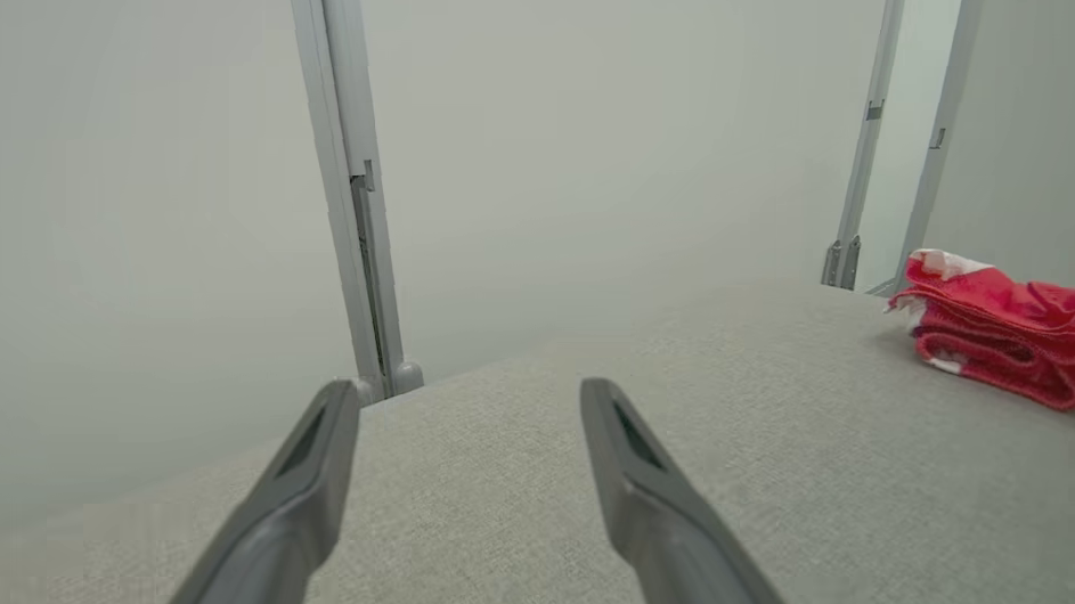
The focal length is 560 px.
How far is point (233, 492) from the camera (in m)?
0.337
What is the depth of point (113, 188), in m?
0.504
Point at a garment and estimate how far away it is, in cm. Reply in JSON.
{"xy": [1032, 342], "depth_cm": 34.0}
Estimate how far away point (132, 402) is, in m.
0.578
